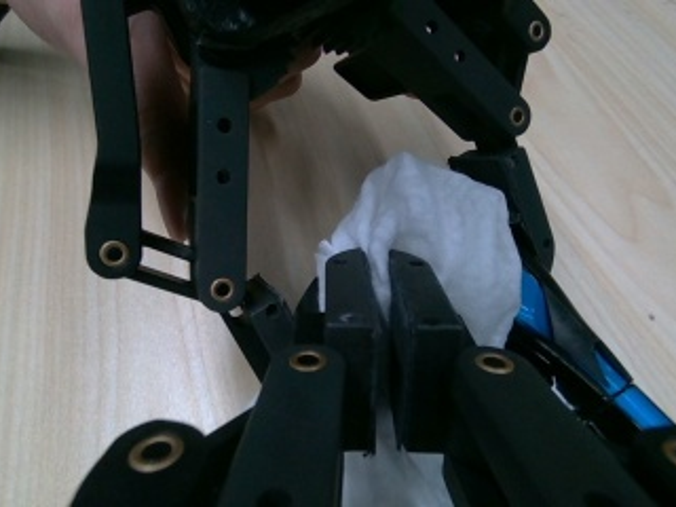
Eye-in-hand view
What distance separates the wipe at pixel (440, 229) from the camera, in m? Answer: 0.096 m.
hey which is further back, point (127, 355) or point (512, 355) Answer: Point (127, 355).
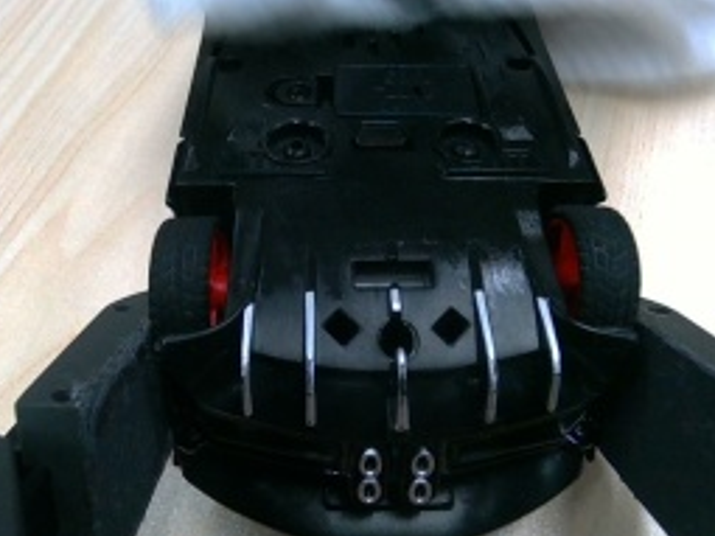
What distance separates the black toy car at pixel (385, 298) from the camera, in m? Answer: 0.073 m.
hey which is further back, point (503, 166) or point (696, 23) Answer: Point (696, 23).
